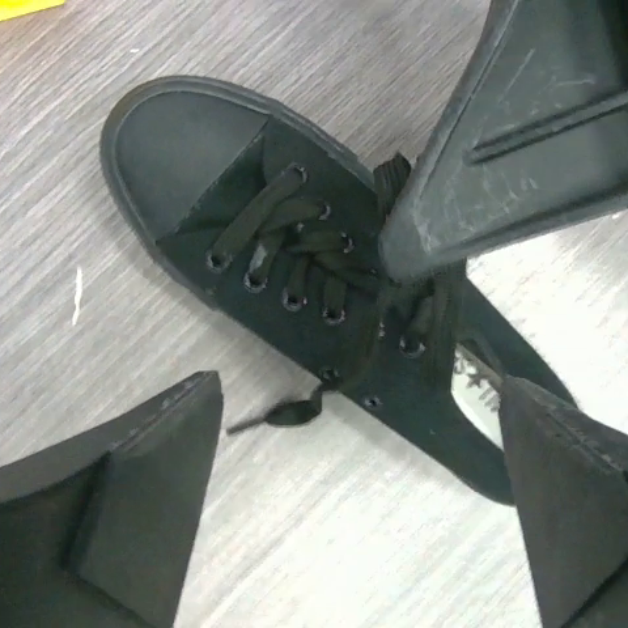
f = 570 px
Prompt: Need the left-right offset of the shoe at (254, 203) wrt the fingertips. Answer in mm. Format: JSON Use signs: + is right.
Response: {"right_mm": -40}

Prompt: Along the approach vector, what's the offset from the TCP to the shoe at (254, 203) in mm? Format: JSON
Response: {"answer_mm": 90}

